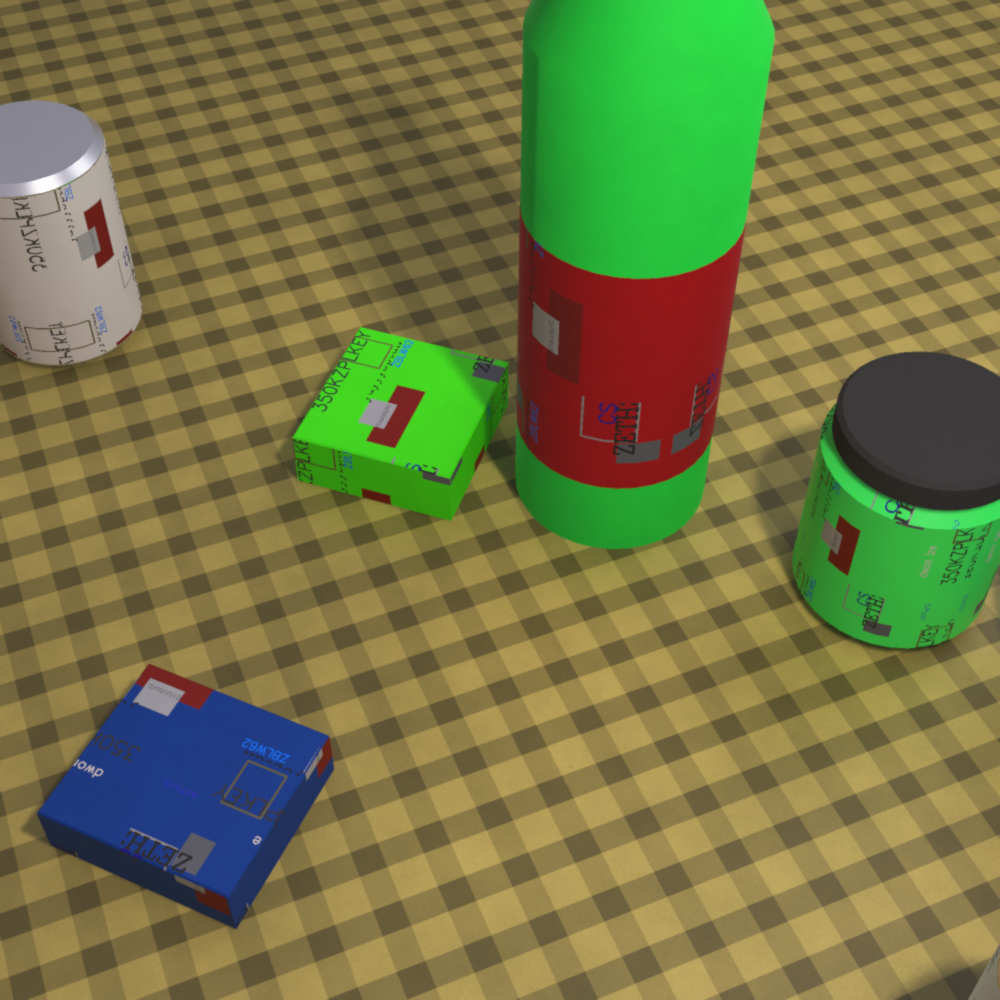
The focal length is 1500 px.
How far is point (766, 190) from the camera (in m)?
0.85
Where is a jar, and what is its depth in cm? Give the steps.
Pixel: (904, 501)
Edge pixels: (876, 644), (943, 354)
Apparent span = √((943 - 876)² + (644 - 354)²) = 298 px
Real span ≈ 12.3 cm
Distance from the camera = focal length × real span / apparent span = 1500 × 12.3 / 298 = 61.9 cm
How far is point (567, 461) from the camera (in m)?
0.64
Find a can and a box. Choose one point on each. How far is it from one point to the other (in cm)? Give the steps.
Can: pixel (61, 239), depth ≈ 68.8 cm
Box: pixel (402, 423), depth ≈ 67.8 cm
Difference in the image plane ≈ 17.9 cm
Depth difference = 68.8 - 67.8 = 1.0 cm
Distance = √(difference in the image plane² + depth difference²) = √(17.9² + 1.0²) = 17.9 cm
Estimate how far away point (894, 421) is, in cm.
57.8
